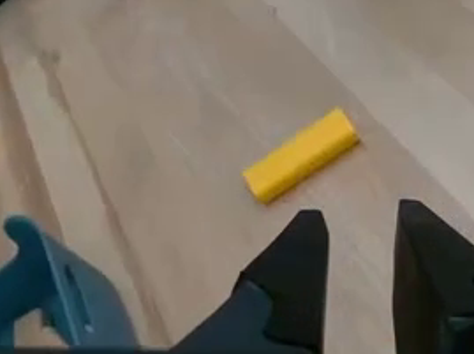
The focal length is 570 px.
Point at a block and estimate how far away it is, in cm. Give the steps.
Location: (325, 141)
Edges: (250, 189), (349, 123)
Size in pixels = √((349 − 250)² + (189 − 123)²) = 119 px
Real size ≈ 7.5 cm
Depth = focal length × real size ÷ size in pixels = 570 × 7.5 ÷ 119 = 35.9 cm
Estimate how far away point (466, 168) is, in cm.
32.4
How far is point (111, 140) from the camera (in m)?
0.46
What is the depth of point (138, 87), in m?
0.48
